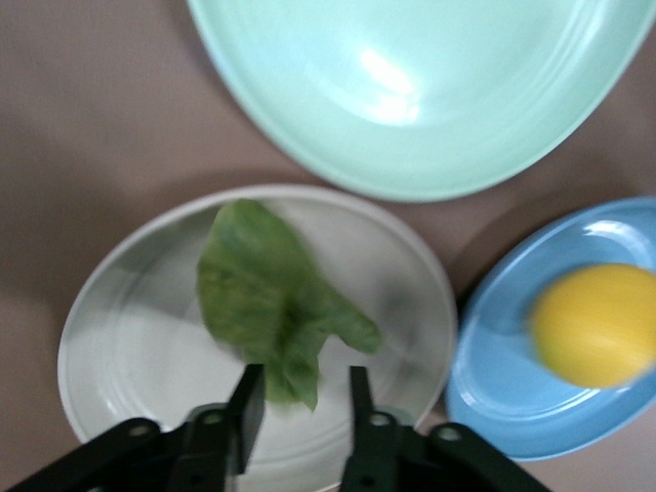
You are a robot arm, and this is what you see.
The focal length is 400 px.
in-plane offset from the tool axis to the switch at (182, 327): not in frame
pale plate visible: yes
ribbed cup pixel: can't see any ribbed cup
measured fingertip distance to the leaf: 4.6 centimeters
